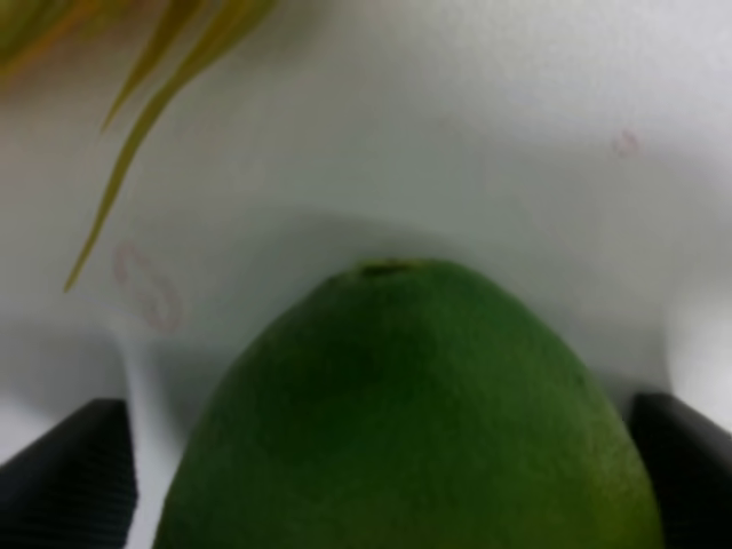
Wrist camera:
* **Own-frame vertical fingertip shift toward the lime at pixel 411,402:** up
